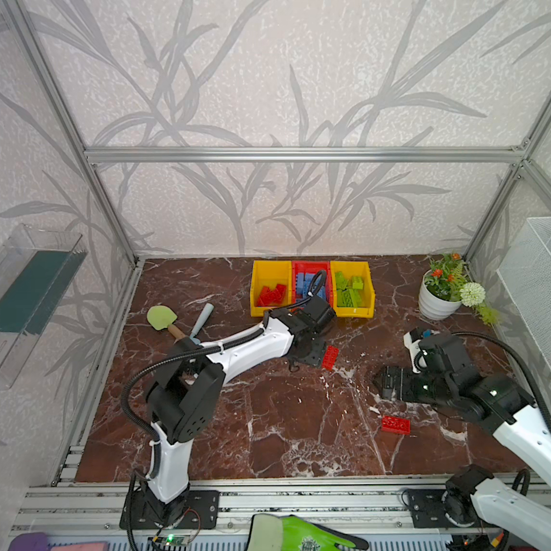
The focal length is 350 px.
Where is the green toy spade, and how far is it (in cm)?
(160, 318), 107.1 cm
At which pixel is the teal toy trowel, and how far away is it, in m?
(207, 310), 1.063 m
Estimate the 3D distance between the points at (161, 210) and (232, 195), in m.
0.237
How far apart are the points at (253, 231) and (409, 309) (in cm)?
56.5
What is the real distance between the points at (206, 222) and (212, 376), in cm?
77.3
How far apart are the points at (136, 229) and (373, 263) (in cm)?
80.8
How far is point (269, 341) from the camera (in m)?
0.602
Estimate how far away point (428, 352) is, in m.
0.598
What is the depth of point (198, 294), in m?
1.138
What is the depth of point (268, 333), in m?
0.614
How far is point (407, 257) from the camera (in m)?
1.238
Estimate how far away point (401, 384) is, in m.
0.671
